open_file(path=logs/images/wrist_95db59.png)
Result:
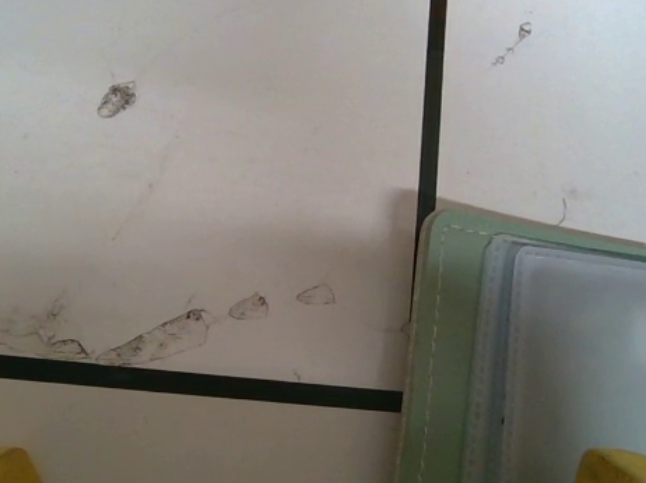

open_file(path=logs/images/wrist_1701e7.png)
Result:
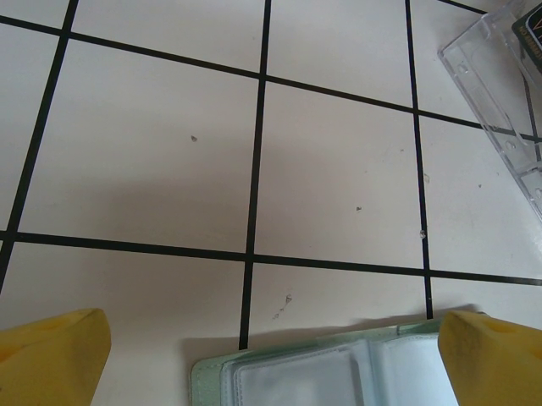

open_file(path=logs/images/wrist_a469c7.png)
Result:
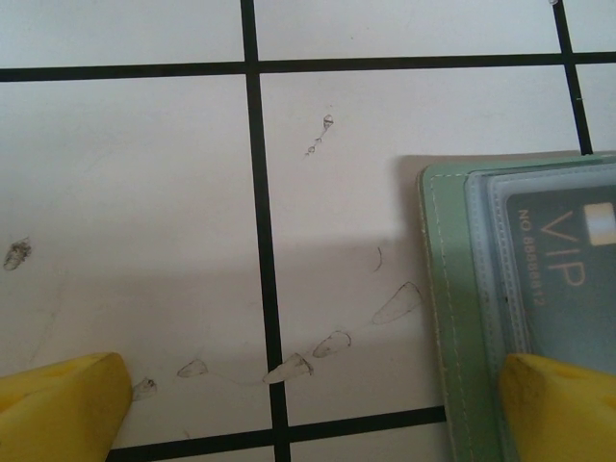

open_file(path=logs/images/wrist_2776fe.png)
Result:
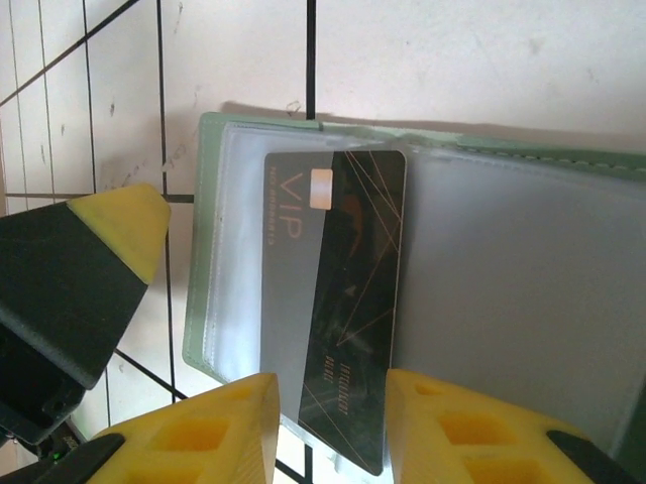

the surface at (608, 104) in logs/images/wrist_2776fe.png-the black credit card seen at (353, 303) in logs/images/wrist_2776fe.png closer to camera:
the surface at (608, 104) in logs/images/wrist_2776fe.png
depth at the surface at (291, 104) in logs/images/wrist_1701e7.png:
187 mm
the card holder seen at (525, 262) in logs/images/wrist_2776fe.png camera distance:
83 mm
